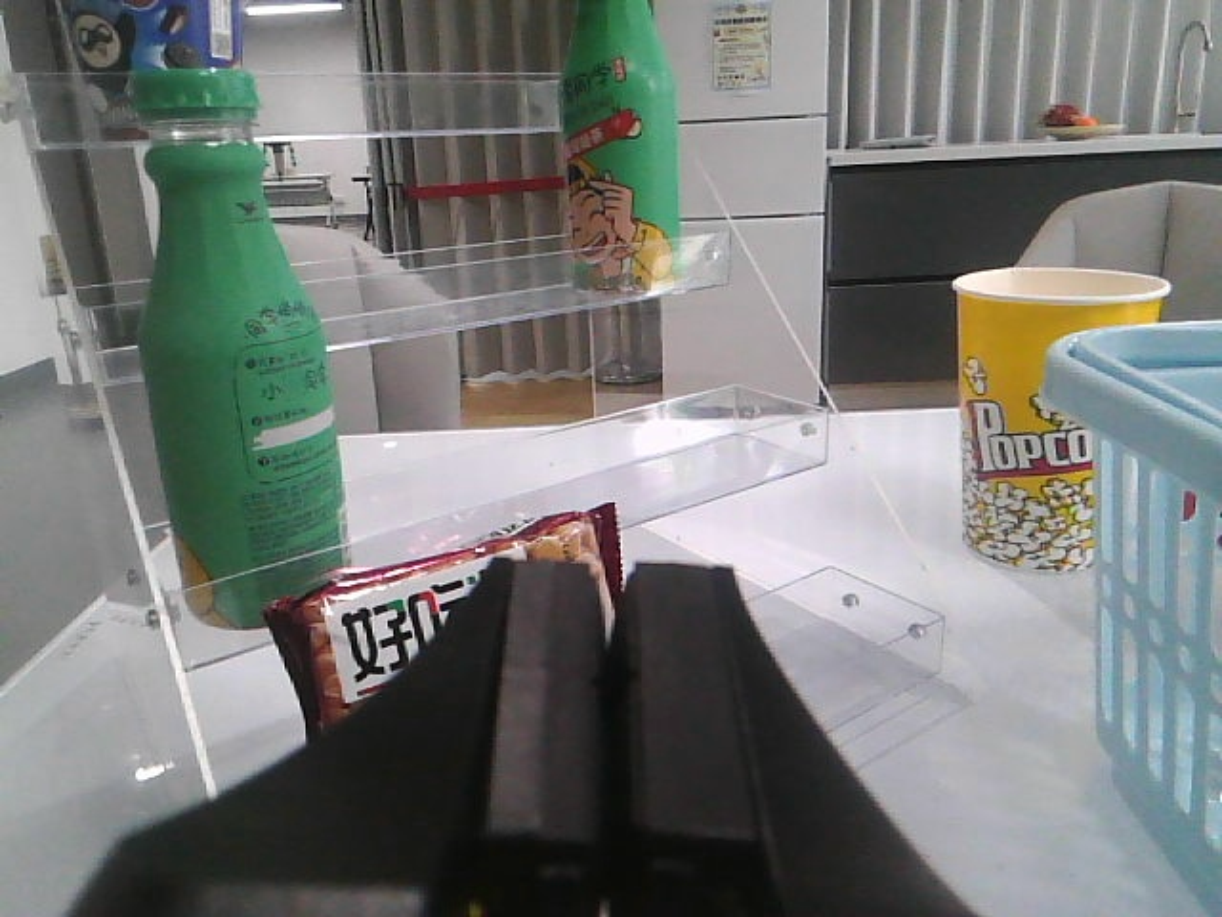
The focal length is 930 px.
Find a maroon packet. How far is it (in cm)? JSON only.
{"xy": [382, 621], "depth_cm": 33.6}
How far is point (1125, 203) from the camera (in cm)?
166.5
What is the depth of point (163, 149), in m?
0.325
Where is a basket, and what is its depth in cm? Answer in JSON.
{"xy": [1165, 556], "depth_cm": 33.4}
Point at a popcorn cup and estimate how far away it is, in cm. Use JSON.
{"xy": [1043, 440], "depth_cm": 56.7}
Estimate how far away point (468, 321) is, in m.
0.465
